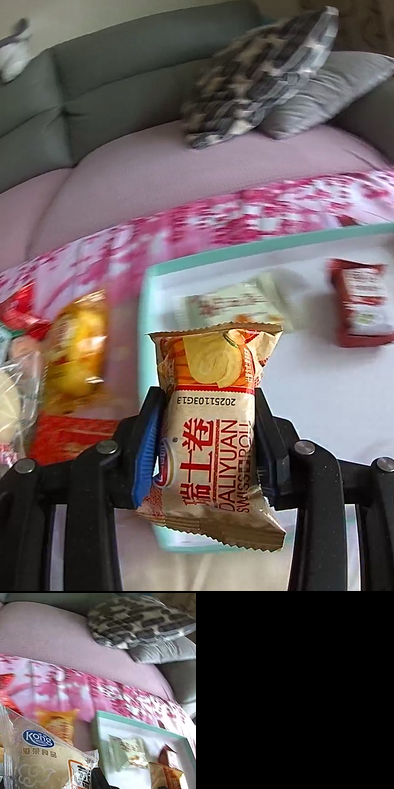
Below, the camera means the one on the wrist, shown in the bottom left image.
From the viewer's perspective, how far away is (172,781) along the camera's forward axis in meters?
0.163

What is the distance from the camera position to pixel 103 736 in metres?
0.288

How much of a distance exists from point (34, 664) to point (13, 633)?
15.0 cm

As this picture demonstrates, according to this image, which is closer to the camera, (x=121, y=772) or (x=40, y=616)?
(x=121, y=772)

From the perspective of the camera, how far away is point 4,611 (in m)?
0.565

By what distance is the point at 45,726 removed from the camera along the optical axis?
0.194 meters

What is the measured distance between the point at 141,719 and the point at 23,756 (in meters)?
0.343

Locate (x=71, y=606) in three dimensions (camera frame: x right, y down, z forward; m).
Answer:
(-0.108, -0.453, 0.835)

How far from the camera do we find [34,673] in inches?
12.63

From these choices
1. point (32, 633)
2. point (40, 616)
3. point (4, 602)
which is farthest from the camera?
point (4, 602)

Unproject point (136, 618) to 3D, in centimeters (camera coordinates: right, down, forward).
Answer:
(15.2, -26.3, 58.1)

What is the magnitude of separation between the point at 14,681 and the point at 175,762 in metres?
0.349

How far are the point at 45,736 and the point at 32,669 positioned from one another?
0.262 m

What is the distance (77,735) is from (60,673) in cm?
15.9

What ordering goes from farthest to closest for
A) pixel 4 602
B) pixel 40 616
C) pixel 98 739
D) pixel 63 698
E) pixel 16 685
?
pixel 4 602, pixel 40 616, pixel 63 698, pixel 16 685, pixel 98 739

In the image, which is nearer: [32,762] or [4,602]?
[32,762]

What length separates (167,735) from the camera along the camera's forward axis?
1.252 feet

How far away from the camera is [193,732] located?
53.9 centimetres

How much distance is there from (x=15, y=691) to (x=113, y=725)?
7.25 inches

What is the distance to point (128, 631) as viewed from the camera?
0.583 m

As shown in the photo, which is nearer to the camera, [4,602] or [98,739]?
[98,739]

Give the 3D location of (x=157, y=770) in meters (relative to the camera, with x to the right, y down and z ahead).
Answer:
(0.076, 0.087, 0.181)

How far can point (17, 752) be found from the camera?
8.7cm
